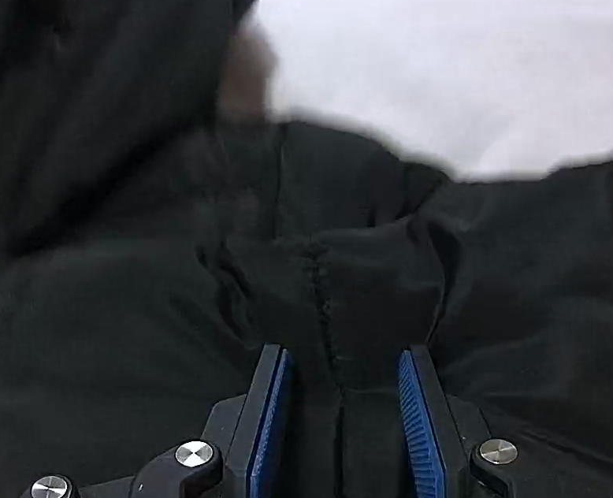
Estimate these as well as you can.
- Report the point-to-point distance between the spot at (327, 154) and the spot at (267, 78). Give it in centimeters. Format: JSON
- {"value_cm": 11.0}
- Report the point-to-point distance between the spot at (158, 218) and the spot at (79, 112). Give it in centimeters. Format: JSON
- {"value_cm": 6.5}
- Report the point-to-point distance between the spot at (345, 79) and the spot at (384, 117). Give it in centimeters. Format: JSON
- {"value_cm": 3.8}
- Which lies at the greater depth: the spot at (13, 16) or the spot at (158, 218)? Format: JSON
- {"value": "spot at (13, 16)"}
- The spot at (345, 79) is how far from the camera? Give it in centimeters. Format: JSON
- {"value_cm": 23.5}
